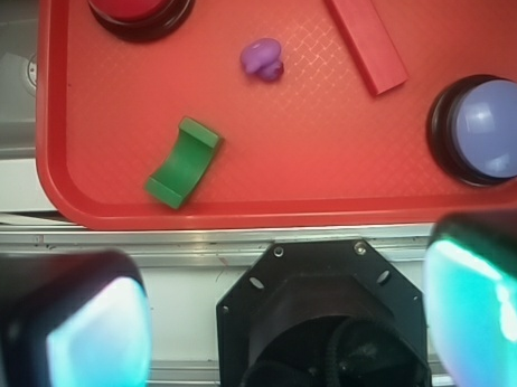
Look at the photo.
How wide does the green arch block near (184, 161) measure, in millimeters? 29 millimeters
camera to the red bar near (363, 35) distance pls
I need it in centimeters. 28.1 centimeters
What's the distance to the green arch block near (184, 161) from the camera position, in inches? 10.6 inches
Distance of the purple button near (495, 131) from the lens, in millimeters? 260 millimeters
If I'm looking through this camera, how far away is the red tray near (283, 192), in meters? 0.290 meters
